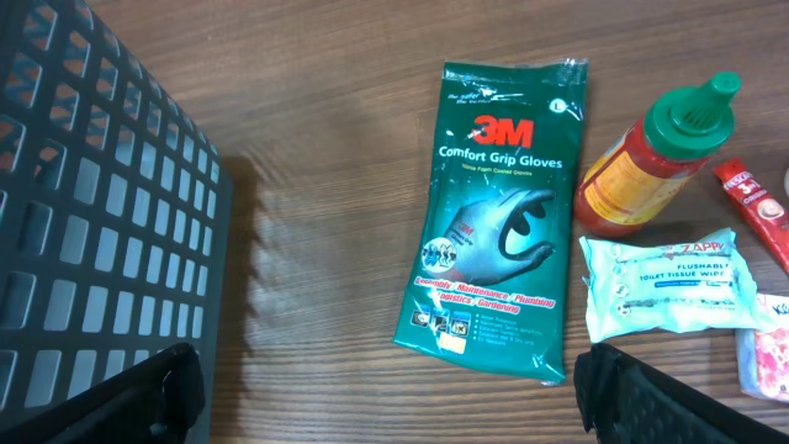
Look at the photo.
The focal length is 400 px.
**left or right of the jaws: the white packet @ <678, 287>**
right

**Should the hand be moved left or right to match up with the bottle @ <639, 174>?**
right

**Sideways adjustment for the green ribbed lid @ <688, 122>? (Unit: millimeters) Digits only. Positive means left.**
-157

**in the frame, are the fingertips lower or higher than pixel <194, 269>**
lower

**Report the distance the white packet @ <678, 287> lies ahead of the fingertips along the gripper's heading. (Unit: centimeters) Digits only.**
17.5

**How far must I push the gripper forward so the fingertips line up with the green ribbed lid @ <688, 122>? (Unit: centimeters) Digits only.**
14.4

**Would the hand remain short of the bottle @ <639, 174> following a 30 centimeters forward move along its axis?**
nope

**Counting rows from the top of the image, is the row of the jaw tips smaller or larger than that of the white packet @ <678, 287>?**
larger

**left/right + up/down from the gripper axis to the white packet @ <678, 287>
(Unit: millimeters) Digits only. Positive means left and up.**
(-212, -102)

